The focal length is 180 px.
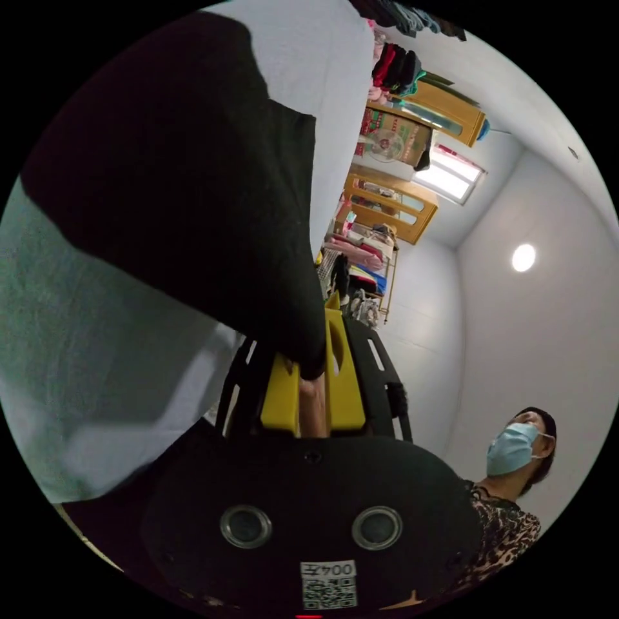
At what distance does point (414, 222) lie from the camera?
269.8 cm

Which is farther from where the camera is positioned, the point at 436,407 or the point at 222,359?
the point at 436,407

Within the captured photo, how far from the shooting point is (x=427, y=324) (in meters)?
2.445

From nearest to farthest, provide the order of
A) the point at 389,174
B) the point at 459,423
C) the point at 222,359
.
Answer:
the point at 222,359 < the point at 459,423 < the point at 389,174

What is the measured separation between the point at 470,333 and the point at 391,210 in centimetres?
257.9

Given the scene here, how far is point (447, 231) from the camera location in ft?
9.586

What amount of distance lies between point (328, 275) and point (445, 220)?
125.33 inches

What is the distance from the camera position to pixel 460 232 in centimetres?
278.5

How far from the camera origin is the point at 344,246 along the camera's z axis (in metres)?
2.211

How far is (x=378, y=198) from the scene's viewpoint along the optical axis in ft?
8.774

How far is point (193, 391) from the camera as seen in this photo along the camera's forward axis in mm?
257

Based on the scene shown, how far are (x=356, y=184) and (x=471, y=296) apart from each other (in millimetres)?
2795

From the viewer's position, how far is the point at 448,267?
9.675 feet

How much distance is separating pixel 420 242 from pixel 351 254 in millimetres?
2071

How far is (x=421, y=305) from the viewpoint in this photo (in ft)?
8.440

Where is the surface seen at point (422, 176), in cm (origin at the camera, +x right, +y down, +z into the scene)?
(203.3, -253.6, 238.4)

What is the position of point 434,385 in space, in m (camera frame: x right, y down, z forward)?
(1.700, 0.951, 2.074)

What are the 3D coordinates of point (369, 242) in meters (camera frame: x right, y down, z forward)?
(0.764, -0.965, 2.210)

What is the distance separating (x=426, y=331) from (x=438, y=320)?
1.060ft

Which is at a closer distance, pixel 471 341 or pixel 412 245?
pixel 471 341

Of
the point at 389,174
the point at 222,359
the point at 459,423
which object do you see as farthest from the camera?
the point at 389,174

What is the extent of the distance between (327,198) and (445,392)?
2764 mm

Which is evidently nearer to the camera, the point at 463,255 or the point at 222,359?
the point at 222,359
